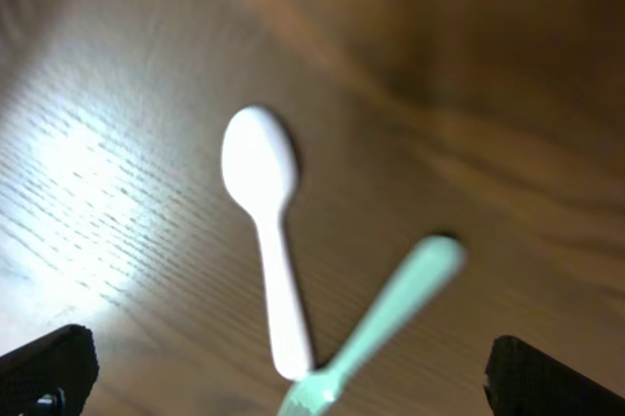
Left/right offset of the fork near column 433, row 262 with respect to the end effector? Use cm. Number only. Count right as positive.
7.8
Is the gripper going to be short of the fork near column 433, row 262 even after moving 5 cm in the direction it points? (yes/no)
yes
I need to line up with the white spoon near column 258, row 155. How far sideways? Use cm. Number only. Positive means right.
-1.5
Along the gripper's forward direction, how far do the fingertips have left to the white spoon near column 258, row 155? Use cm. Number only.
12.3
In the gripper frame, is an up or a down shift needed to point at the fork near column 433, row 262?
down
